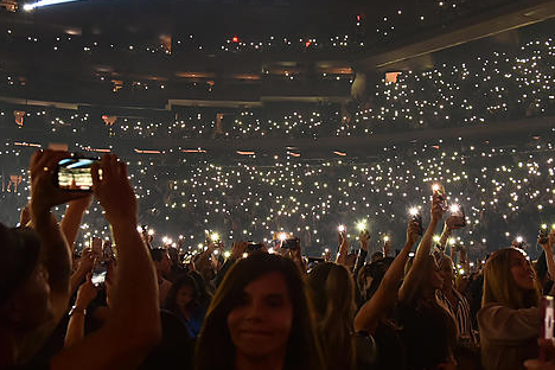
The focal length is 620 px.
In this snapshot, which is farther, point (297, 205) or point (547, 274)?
point (297, 205)

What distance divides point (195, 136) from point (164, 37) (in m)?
5.94

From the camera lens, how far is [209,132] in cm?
3154

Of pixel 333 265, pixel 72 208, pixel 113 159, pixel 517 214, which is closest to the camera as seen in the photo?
pixel 113 159

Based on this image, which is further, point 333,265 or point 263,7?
point 263,7

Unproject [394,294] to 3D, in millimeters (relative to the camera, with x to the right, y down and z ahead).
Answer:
(822, 770, 4470)

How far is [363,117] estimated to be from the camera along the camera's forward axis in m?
29.5

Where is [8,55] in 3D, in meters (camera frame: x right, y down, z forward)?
(-13.08, -6.32, 29.16)

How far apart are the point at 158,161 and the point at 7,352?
3099cm

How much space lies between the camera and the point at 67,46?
3047 cm

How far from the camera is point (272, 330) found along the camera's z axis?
84.6 inches

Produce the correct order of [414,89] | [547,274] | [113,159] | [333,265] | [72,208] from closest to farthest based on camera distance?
[113,159], [72,208], [333,265], [547,274], [414,89]

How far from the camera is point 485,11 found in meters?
22.5

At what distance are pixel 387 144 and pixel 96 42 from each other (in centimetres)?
1590

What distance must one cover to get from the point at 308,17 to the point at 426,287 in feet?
90.3

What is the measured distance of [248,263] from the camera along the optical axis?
2275mm

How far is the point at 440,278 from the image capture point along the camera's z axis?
5.66 m

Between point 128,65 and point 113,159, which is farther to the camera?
point 128,65

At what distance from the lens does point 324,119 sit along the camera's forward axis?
31252 mm

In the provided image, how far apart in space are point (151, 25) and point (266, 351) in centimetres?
3173

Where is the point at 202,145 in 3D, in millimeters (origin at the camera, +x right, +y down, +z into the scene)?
(-3838, -2038, 30967)

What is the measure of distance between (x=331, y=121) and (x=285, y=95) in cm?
325

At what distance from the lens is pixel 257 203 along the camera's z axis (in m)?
31.7
